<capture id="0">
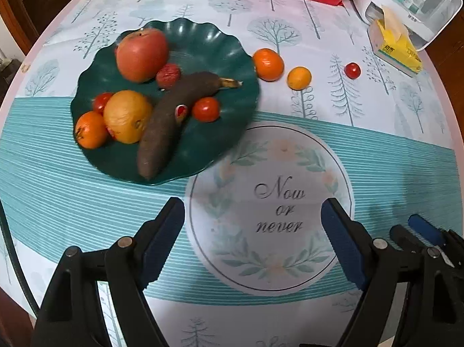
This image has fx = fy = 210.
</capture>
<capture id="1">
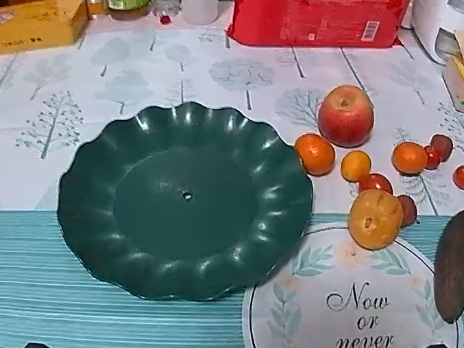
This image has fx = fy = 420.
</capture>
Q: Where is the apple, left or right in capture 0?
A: left
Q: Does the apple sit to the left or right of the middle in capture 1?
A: right
